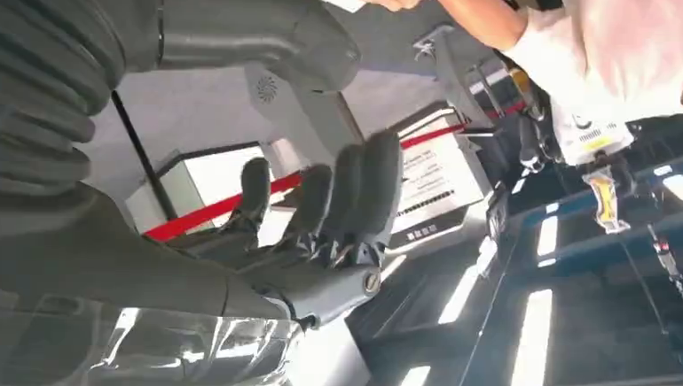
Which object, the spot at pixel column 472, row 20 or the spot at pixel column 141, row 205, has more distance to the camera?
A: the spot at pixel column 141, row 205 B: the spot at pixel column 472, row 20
A
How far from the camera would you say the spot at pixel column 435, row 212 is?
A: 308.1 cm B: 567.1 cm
B
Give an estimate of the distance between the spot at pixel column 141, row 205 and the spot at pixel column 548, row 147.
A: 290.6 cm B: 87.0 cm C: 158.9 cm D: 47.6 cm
A
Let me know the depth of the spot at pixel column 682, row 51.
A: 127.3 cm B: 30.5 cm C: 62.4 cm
C
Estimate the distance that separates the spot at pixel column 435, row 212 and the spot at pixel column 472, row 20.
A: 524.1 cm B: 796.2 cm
A
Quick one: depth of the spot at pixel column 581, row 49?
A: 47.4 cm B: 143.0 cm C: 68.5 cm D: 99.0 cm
C
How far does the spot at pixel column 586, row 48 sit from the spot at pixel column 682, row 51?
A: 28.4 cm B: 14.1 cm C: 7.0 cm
B
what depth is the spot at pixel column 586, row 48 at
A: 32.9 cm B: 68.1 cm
B
